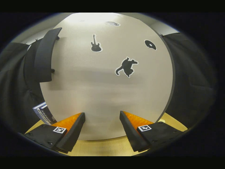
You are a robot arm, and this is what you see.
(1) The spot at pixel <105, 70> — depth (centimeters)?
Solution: about 13.9 centimeters
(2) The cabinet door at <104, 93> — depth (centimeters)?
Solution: about 15.0 centimeters
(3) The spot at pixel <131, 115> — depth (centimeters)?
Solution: about 12.8 centimeters
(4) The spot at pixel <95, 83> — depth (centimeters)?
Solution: about 14.0 centimeters
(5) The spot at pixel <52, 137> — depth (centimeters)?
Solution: about 3.9 centimeters
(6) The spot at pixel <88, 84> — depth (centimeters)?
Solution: about 13.7 centimeters
